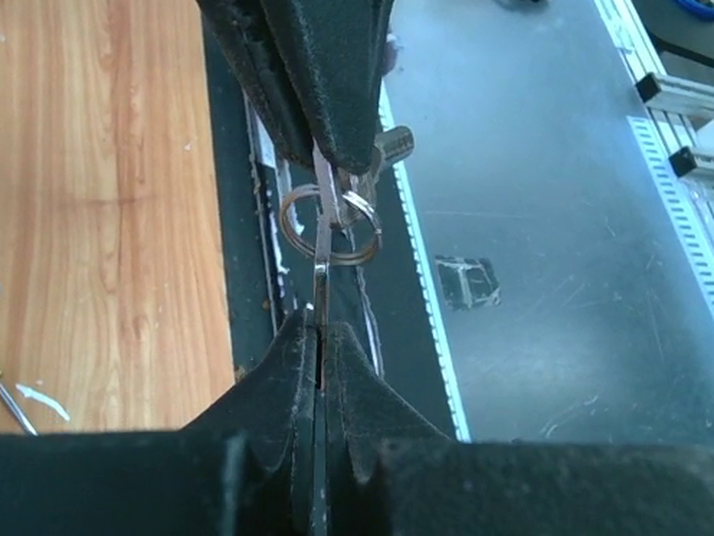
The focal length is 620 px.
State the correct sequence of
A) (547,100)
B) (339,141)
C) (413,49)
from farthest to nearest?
(547,100)
(413,49)
(339,141)

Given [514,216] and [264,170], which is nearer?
[264,170]

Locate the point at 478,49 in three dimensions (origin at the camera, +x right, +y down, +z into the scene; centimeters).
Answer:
(12.8, -23.2, 66.4)

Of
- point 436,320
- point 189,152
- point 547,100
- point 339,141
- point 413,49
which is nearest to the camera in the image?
point 339,141

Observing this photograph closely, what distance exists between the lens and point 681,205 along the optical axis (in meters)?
0.71

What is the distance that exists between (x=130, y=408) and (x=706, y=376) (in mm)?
521

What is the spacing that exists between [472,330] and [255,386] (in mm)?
408

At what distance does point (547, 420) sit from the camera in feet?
1.60

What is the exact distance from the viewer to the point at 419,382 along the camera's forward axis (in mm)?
447

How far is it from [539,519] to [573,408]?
0.51 m

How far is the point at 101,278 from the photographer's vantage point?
1.232 ft

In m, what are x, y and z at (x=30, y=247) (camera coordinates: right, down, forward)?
(-0.197, -0.013, 0.364)

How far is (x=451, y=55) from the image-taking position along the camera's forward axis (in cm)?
63.7

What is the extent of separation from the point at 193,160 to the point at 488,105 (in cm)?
32.2

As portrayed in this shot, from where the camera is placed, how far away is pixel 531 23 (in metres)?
0.74

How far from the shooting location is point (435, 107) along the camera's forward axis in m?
0.59

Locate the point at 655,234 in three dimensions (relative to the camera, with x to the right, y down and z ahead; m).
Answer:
(0.310, -0.036, 0.663)

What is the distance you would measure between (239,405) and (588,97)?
2.377ft

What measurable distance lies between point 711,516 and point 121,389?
0.36 meters

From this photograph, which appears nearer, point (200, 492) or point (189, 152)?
point (200, 492)

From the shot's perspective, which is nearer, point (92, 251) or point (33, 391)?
point (33, 391)

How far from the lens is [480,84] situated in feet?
2.09

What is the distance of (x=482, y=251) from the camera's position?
534 millimetres
